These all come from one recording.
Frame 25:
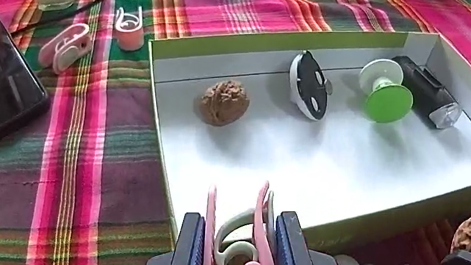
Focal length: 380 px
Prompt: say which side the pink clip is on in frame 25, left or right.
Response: left

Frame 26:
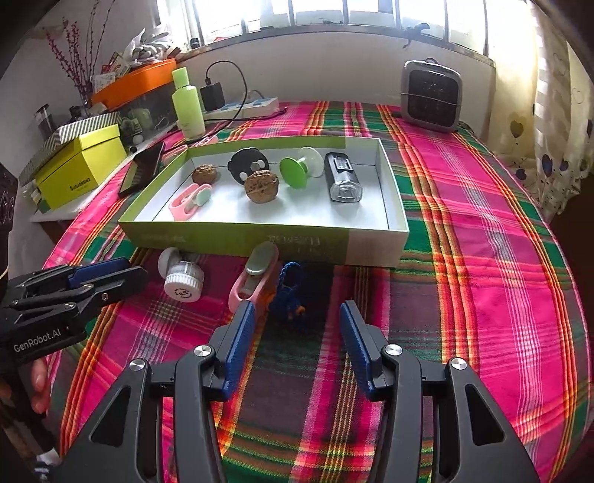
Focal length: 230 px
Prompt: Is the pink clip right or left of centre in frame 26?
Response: left

